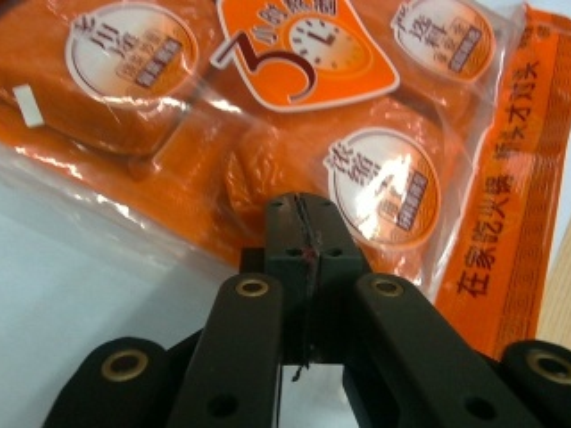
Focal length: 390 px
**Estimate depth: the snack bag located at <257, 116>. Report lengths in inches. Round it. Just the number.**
4

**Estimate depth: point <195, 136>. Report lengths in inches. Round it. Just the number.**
4

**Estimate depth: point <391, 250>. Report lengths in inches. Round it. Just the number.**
4

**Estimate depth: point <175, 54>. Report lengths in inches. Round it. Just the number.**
4

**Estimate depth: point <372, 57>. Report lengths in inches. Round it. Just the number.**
4

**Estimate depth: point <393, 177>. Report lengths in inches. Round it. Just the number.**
4

